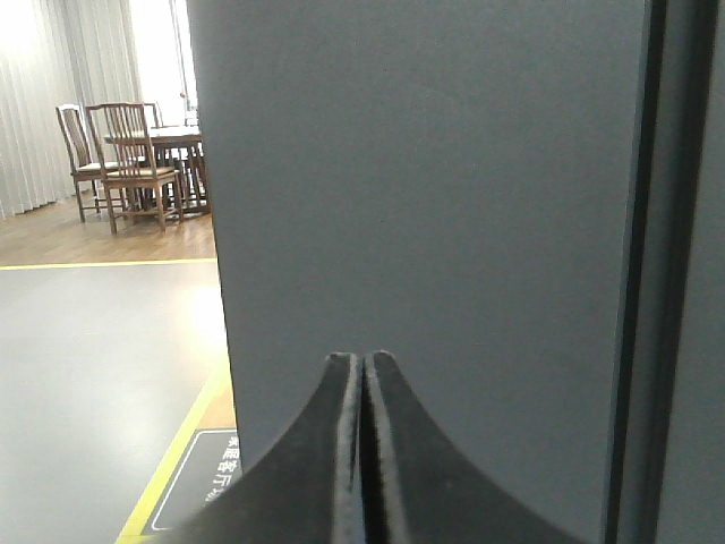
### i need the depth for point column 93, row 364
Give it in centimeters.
206.5 cm

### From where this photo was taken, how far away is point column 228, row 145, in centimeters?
48.1 cm

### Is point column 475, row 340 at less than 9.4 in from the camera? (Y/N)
N

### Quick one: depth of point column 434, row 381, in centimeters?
53.6 cm

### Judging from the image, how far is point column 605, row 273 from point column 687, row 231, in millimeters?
73 mm

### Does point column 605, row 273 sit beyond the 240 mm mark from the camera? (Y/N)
Y

